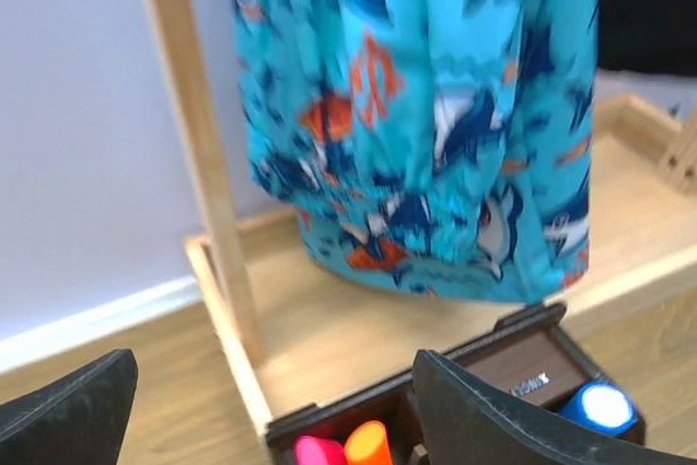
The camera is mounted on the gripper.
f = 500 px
Guess how far the teal cloth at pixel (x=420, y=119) is from the lens.
[A] 27.4 centimeters [B] 77.3 centimeters [C] 16.3 centimeters [D] 46.0 centimeters
A
In which direction and by how much should the end effector translate sideways to align with the teal cloth?
[A] right: 7.6 centimeters [B] left: 7.6 centimeters
A
Should the TCP slide left or right to align with the blue-capped marker?
[A] right [B] left
A
From the tips of the fingers, how far forward along the approach axis is the blue-capped marker?
[A] 7.2 centimeters [B] 5.2 centimeters [C] 3.7 centimeters [D] 2.6 centimeters
C
